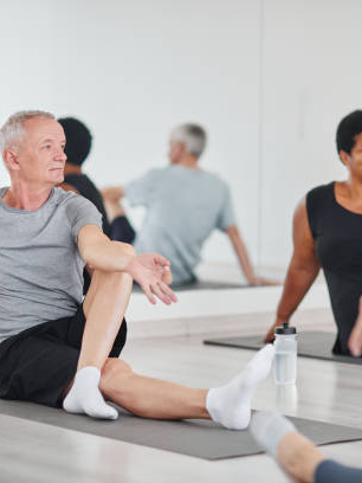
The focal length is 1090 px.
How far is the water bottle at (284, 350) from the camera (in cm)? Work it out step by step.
Opposite edges: (285, 323), (285, 385)
Actual span ≈ 21.5 cm
Apparent span = 385 − 323 = 62 px
Distance from the camera = focal length × actual span / apparent span = 1090 × 21.5 / 62 = 378.0 cm
